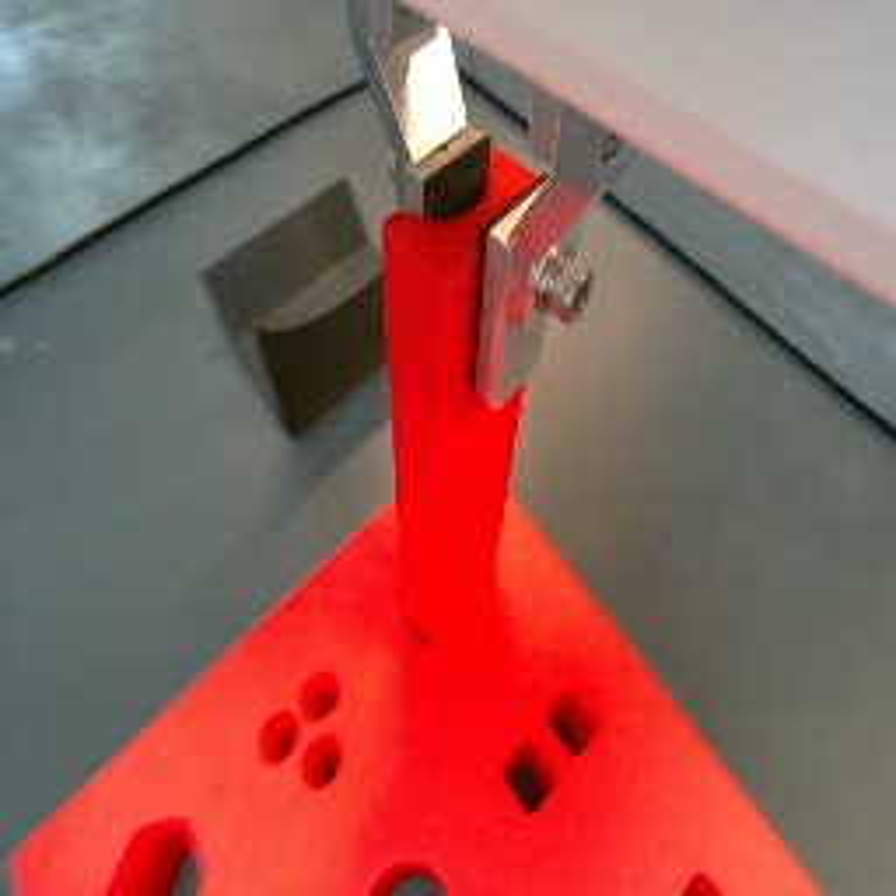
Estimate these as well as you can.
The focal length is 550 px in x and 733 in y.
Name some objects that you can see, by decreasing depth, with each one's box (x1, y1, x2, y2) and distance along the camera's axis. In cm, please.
1. dark gray curved block: [203, 182, 385, 434]; 39.5 cm
2. red board with holes: [10, 158, 819, 896]; 22.7 cm

